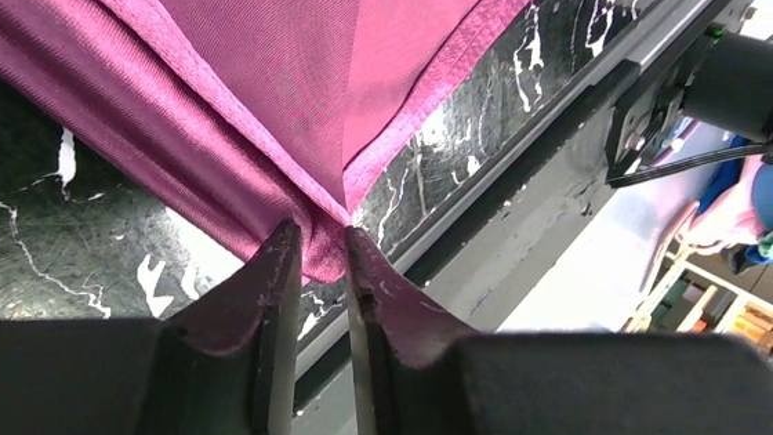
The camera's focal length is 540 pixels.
Am I, at my fingertips, closer than 50 mm to the cloth at (243, 10)? Answer yes or no.
No
